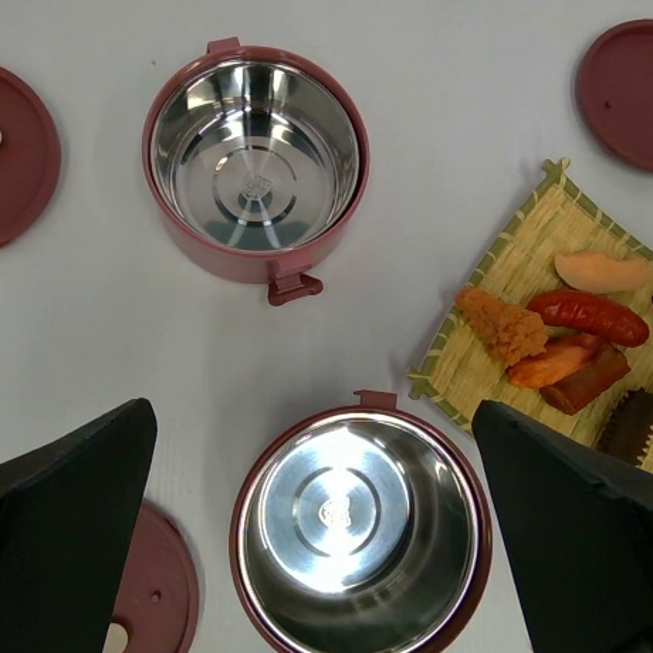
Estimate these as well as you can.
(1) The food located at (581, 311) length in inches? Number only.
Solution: 3.6
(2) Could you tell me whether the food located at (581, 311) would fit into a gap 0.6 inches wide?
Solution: No
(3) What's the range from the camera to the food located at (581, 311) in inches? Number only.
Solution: 15.9
